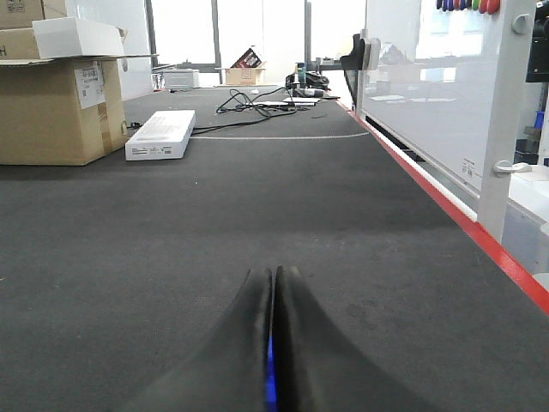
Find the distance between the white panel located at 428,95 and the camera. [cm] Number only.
94.4
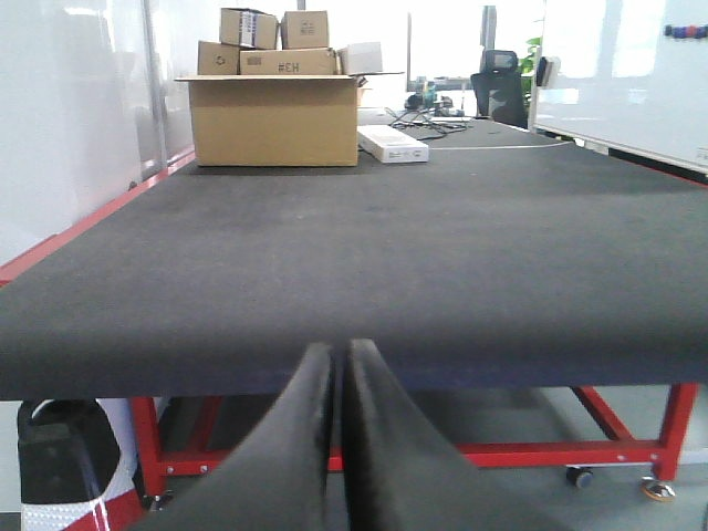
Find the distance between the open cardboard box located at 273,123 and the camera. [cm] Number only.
148.5
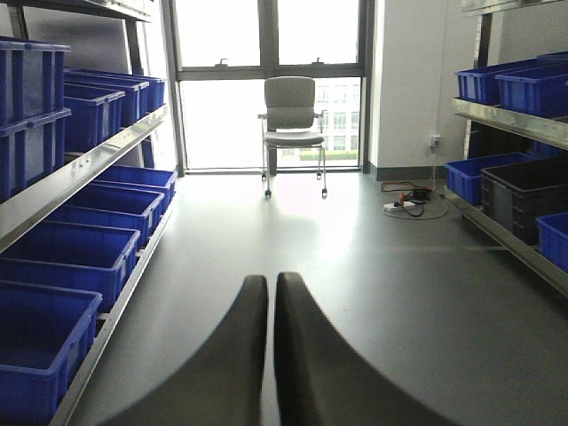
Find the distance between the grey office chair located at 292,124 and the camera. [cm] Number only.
356.7
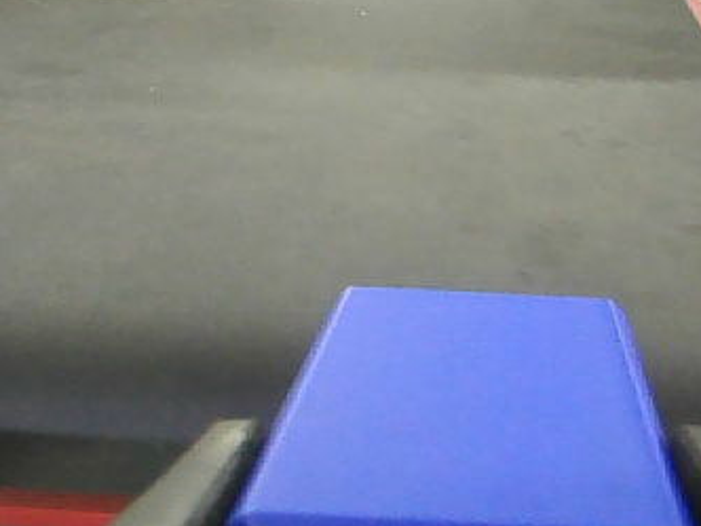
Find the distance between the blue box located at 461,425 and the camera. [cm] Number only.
10.8
